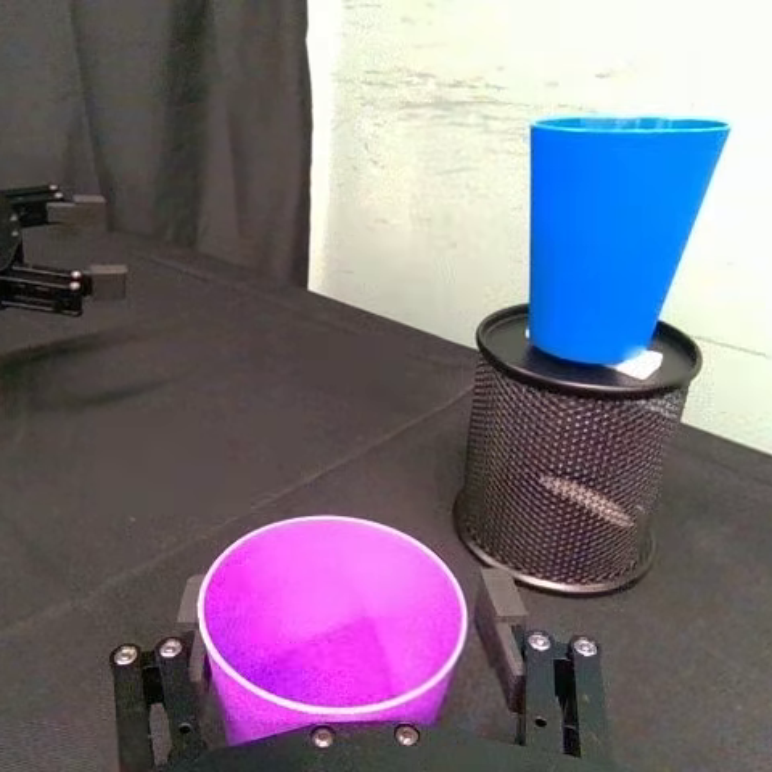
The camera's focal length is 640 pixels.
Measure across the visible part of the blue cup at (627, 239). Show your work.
Real size ≈ 9.2 cm
Opposite edges: (626, 362), (630, 116)
Size in pixels = sqrt((630 - 626)^2 + (362 - 116)^2) = 246 px
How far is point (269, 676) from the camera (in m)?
0.165
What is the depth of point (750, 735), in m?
0.206
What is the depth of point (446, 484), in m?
0.335
